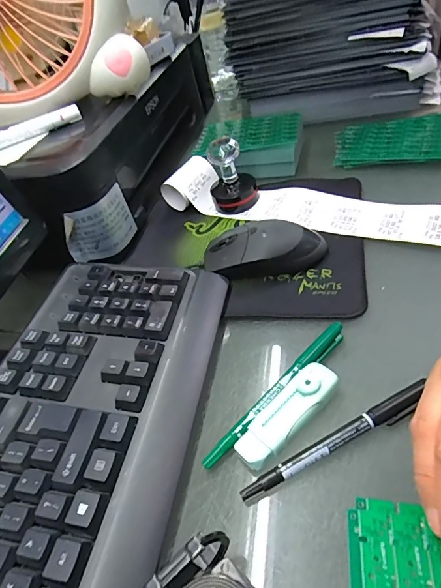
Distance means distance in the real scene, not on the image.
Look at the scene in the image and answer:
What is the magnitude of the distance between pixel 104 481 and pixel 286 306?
191 mm

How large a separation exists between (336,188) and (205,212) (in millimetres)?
154

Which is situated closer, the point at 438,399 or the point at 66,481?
the point at 438,399

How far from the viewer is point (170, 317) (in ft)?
1.04

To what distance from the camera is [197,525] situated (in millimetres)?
229

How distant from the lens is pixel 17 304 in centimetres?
53.0

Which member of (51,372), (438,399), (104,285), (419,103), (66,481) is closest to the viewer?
(438,399)

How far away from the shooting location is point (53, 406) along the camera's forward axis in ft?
0.88

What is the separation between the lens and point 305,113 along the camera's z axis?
572 millimetres

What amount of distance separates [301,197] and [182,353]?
0.755 ft

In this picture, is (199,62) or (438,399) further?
(199,62)

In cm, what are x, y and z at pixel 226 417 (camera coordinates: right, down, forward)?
(0.4, 8.8, 27.4)

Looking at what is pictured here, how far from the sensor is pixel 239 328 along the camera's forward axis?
13.00 inches

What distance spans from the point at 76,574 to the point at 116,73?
1.439 ft

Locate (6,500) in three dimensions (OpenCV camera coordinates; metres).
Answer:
(-0.125, 0.121, 0.227)

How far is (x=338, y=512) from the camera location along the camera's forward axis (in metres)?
0.22

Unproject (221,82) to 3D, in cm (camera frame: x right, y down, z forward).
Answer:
(0.2, -44.5, 81.4)

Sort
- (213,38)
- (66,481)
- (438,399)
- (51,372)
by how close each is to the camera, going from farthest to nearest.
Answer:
1. (213,38)
2. (51,372)
3. (66,481)
4. (438,399)

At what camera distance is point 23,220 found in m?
0.36

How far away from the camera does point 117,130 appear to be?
1.354 feet

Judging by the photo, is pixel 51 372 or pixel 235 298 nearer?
pixel 51 372

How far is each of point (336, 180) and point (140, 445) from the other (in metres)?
0.36
